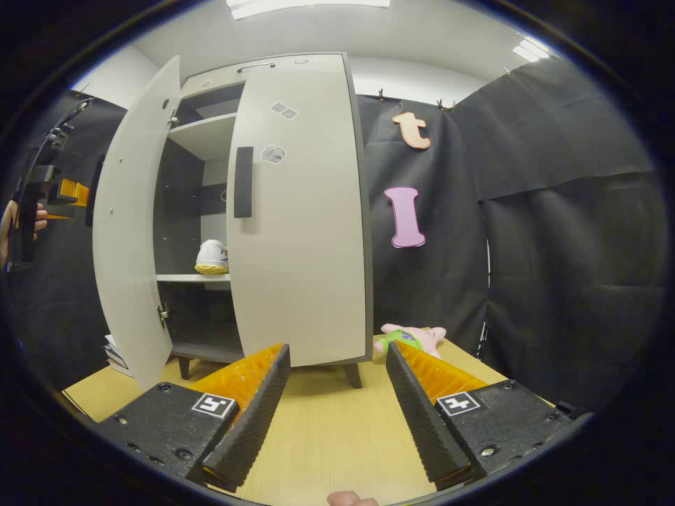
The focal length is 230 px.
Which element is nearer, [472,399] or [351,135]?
[472,399]

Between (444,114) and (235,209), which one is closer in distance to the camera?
(235,209)

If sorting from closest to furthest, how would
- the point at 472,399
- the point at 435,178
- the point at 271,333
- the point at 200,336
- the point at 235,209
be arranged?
the point at 472,399 → the point at 235,209 → the point at 271,333 → the point at 200,336 → the point at 435,178

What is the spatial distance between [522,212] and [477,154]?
0.418 m

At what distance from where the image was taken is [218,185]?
68.0 cm

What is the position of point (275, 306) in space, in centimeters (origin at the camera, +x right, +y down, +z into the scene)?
(-11.3, 10.9, 38.7)

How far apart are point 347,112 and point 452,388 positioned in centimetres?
54.7

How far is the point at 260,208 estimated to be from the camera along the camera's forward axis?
37.3 cm

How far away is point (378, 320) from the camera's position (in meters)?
0.936

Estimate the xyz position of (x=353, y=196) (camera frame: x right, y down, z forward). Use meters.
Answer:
(0.031, -0.125, 0.426)

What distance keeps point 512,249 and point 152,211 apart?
1.303 meters

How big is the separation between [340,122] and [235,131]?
220mm

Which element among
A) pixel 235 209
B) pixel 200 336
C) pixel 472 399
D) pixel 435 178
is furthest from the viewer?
pixel 435 178

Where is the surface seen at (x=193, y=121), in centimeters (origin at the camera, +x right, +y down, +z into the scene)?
(-47.5, -50.5, 50.4)

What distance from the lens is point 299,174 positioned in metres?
0.391

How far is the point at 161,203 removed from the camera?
1.434 ft

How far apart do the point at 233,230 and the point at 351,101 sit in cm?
42.7

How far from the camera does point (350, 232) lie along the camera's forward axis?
42.6cm

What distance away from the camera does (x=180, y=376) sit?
422 millimetres

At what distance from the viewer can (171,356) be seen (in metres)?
0.509

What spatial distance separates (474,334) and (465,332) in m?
0.070

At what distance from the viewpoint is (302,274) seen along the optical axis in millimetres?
401

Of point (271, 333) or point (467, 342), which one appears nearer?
point (271, 333)
